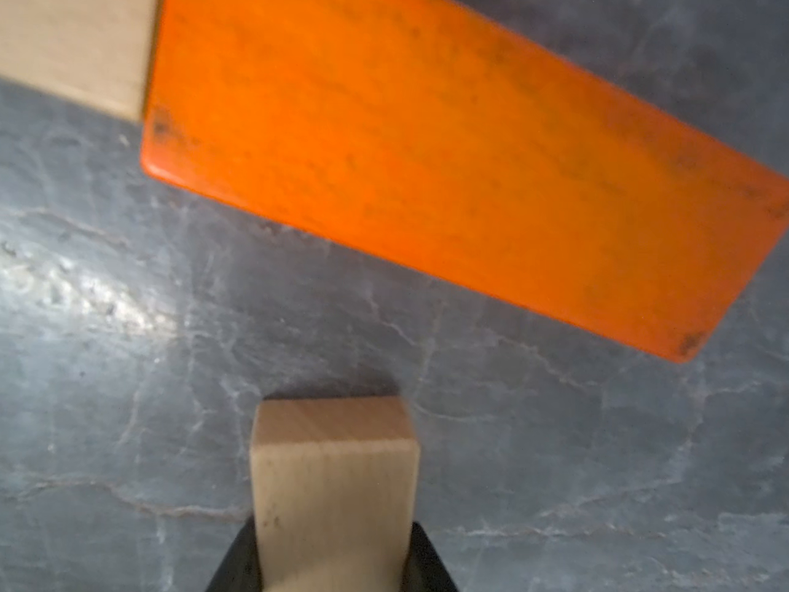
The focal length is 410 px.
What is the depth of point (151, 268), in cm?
7.0
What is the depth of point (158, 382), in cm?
7.9
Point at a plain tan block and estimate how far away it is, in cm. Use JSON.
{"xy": [334, 463], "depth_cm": 7.4}
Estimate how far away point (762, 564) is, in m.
0.120
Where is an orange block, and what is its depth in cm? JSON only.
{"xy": [455, 156], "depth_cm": 5.5}
